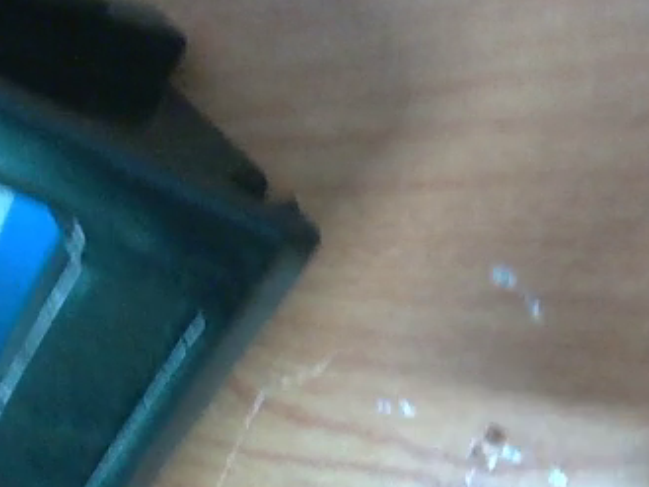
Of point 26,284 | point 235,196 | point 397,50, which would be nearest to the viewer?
point 235,196

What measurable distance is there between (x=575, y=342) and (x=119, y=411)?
0.219ft

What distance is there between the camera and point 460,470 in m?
0.120

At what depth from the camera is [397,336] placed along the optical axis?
126 millimetres

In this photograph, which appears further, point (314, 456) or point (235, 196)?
point (314, 456)

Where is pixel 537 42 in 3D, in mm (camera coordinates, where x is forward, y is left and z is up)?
(111, -31, 29)

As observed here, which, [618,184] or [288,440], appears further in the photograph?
[288,440]

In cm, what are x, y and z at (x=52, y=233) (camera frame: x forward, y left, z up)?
(14.7, 4.8, 0.1)

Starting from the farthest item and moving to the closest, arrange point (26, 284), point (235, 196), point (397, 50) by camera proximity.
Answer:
1. point (26, 284)
2. point (397, 50)
3. point (235, 196)

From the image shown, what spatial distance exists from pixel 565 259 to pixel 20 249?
0.100m

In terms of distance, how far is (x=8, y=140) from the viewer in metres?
0.088

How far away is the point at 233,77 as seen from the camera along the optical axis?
0.142 metres

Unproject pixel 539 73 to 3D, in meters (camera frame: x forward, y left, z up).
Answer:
(0.111, -0.031, 0.024)

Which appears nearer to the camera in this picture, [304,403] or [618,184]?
[618,184]

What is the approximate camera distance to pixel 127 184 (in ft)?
0.310

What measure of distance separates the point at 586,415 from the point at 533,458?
0.011 meters

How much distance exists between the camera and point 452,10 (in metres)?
0.118

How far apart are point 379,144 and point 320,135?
0.038 ft

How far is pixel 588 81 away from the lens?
0.350ft

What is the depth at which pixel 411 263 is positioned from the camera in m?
0.124

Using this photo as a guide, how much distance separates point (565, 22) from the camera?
108 millimetres

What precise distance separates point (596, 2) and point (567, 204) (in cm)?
2.8

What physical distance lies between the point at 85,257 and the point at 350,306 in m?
0.047
